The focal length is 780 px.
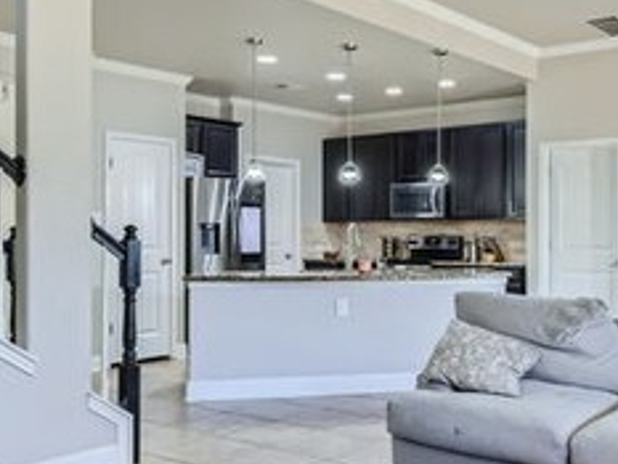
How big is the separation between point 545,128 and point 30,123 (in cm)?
451

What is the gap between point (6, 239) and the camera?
13.8 feet

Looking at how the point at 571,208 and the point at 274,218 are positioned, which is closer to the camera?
the point at 571,208

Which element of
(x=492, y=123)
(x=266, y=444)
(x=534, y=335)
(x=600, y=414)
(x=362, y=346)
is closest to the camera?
(x=600, y=414)

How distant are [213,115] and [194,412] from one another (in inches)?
157

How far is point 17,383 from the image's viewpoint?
3.69m

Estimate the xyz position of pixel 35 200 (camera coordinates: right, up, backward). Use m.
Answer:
(-1.14, 0.14, -3.72)

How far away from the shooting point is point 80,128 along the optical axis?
3846 mm

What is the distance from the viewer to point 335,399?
18.4 feet

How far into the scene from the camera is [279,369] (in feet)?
18.8

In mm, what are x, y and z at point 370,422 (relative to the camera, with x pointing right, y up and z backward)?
(404, -1181, -4835)

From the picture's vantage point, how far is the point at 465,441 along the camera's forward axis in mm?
3057

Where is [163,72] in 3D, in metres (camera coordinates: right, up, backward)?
(-1.22, 1.42, -7.35)

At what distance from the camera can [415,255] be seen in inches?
353

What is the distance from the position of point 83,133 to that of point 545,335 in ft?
7.56

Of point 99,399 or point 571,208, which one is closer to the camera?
point 99,399

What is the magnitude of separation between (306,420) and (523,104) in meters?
4.58

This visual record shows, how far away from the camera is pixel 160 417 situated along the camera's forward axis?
5.19 metres

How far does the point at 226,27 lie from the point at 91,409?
9.47 feet

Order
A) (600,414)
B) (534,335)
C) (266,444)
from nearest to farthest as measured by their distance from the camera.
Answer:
(600,414) < (534,335) < (266,444)

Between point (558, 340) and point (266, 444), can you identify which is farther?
point (266, 444)

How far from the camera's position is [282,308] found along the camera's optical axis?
5713mm

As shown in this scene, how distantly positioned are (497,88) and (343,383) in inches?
140
